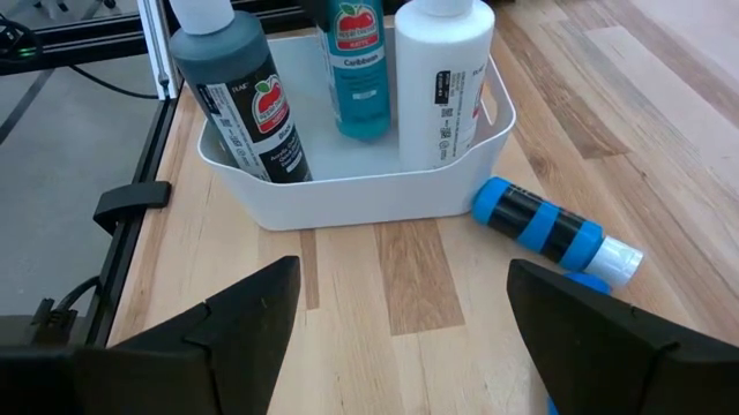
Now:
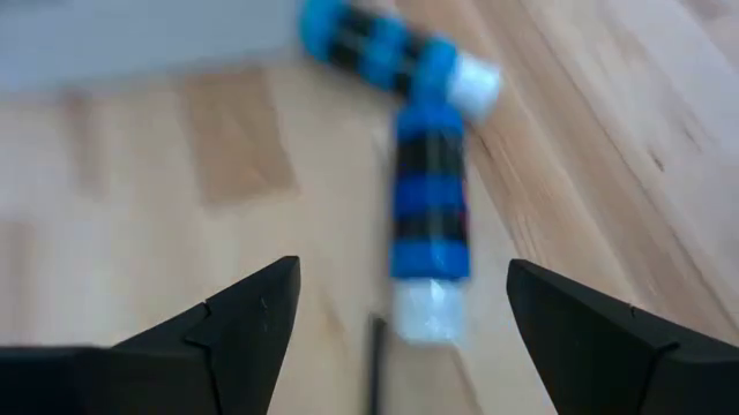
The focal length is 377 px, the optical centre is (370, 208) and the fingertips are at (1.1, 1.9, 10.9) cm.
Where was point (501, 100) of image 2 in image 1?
[639, 274]
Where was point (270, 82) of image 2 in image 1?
[441, 235]
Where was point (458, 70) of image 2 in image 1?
[602, 247]
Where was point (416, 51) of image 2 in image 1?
[570, 230]
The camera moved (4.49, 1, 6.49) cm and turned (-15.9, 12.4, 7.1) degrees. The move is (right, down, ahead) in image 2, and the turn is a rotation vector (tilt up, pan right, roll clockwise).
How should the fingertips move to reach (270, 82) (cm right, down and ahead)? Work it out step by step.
Match in image 1: (441, 235)
Lens distortion: small
Corrected for the turn = (441, 235) rotated by (15.9, -12.4, -7.1) degrees = (355, 126)
Parallax in x = 355 - 270 = 85 px
Pixels from centre = 355 - 370 = -15 px
Depth = (focal length * move right - pixels from centre * move ahead) / parallax = (377 * 4.49 - (-15) * 6.49) / 85 = (1692.73 - (-97.35)) / 85 = 1790.08 / 85 = 21.1 cm
Right of the camera = (x - centre x) * depth / focal length = (270 - 370) * 21.1 / 377 = -5.6 cm
Down from the camera = (y - centre y) * depth / focal length = (82 - 208) * 21.1 / 377 = -7.1 cm
From the fingertips = (right, down, depth) - fingertips = (-5.6, -7.1, 21.1) - (1.1, 1.9, 10.9) = (-6.7, -9.0, 10.2) cm
Is that point where the fingertips would close? no
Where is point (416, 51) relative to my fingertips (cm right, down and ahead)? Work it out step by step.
Match in image 1: (570, 230)
Lens distortion: small
Corrected for the turn = (570, 230) rotated by (15.9, -12.4, -7.1) degrees = (474, 108)
Parallax in x = 474 - 416 = 58 px
Pixels from centre = 474 - 370 = 104 px
Depth = (focal length * move right - pixels from centre * move ahead) / parallax = (377 * 4.49 - 104 * 6.49) / 58 = (1692.73 - 674.96) / 58 = 1017.77 / 58 = 17.5 cm
Right of the camera = (x - centre x) * depth / focal length = (416 - 370) * 17.5 / 377 = 2.1 cm
Down from the camera = (y - centre y) * depth / focal length = (51 - 208) * 17.5 / 377 = -7.3 cm
From the fingertips = (right, down, depth) - fingertips = (2.1, -7.3, 17.5) - (1.1, 1.9, 10.9) = (1.0, -9.2, 6.6) cm
Is that point where the fingertips would close? no
